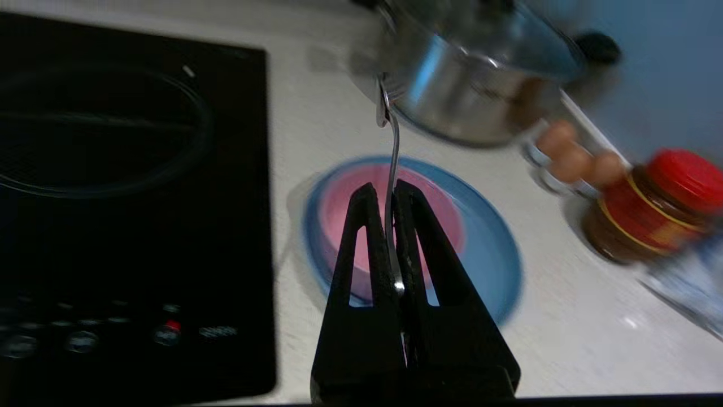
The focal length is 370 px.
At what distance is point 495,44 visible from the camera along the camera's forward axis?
52.2cm

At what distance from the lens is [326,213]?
336mm

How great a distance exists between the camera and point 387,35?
0.474 meters

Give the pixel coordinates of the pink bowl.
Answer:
[339,226]

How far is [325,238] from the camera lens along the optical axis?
1.053 ft

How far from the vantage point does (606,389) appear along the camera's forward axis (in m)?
0.304

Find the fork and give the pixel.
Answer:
[390, 164]

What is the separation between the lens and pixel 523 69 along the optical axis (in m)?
0.402

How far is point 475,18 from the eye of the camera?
527 millimetres

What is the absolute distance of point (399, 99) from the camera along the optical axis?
49.1cm
